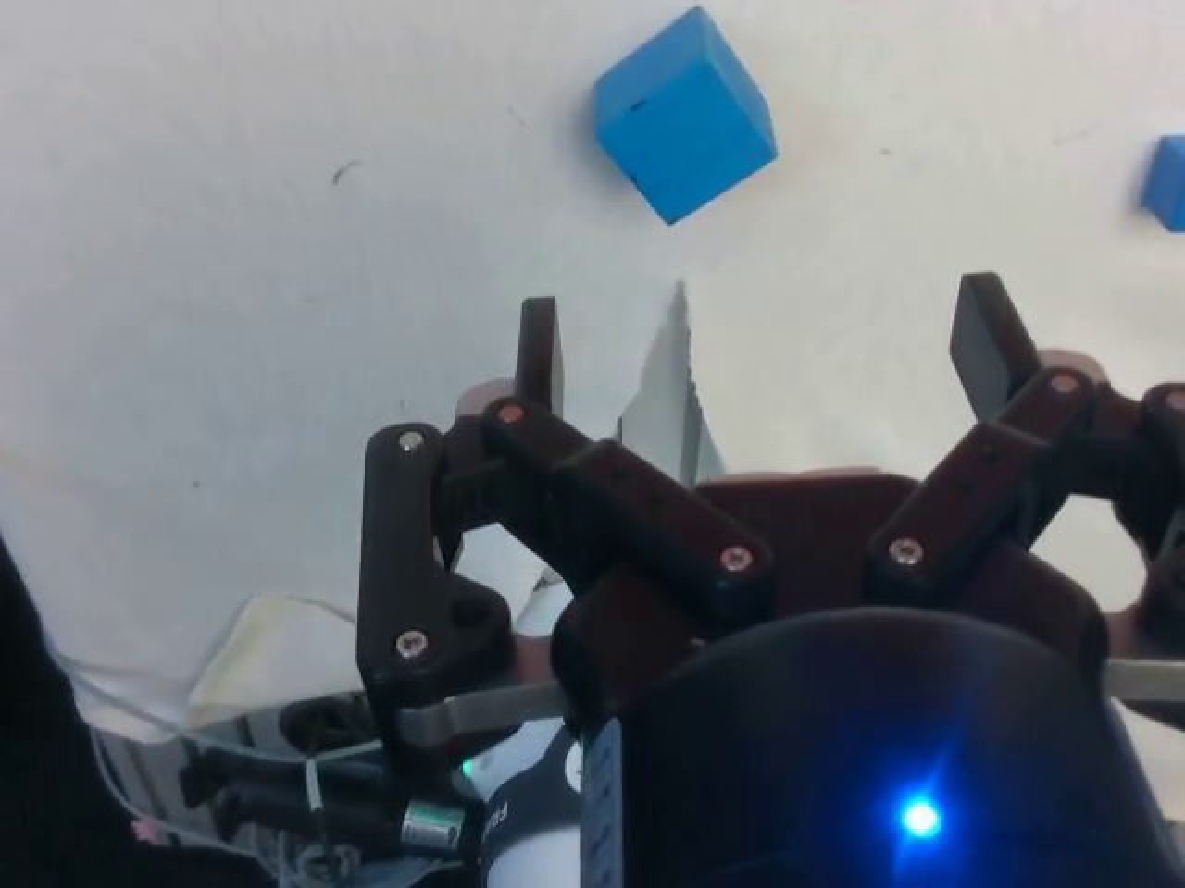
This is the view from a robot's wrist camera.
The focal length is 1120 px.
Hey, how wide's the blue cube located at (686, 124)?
2.3 inches or so.
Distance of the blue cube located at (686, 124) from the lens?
The depth is 16.0 inches.
